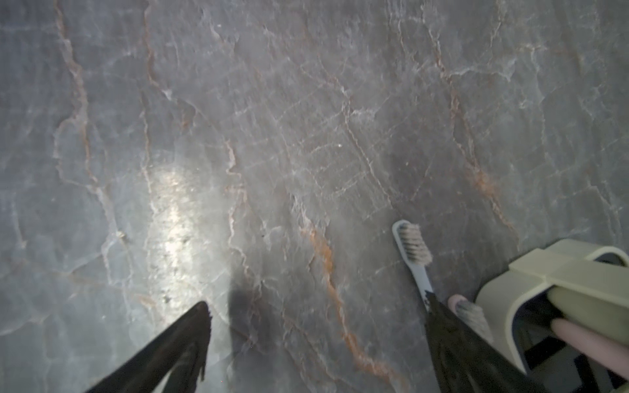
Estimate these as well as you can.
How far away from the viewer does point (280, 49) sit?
approx. 4.6 inches

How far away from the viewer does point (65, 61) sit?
approx. 4.2 inches

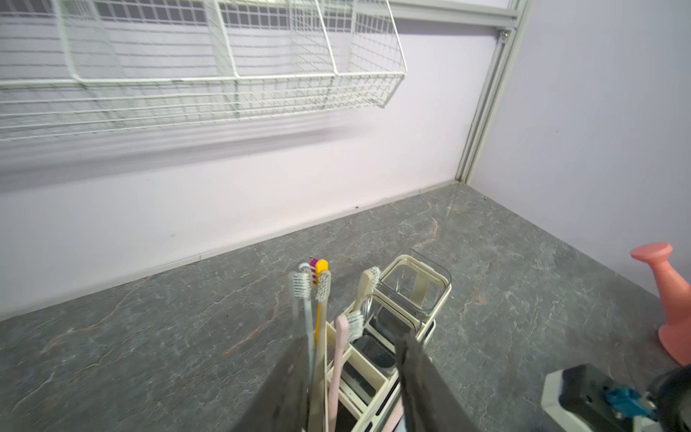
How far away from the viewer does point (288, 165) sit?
approx. 19.6 inches

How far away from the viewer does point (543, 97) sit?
approx. 22.6 inches

